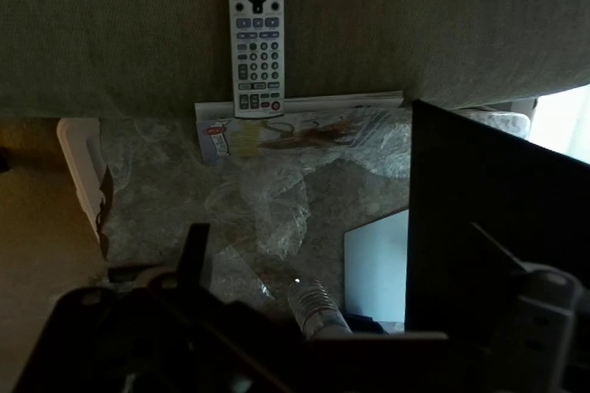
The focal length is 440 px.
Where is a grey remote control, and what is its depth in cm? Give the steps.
Pixel: (256, 40)
Edge pixels: (231, 40), (283, 39)
Apparent size = sqrt((283 - 231)**2 + (40 - 39)**2) = 52 px
Real size ~ 4.9 cm
Depth = focal length * real size / apparent size = 440 * 4.9 / 52 = 41.5 cm
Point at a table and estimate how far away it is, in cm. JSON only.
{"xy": [342, 185], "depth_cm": 66.9}
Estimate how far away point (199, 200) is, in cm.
64.3
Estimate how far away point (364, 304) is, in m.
0.761
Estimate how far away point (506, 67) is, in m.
0.496
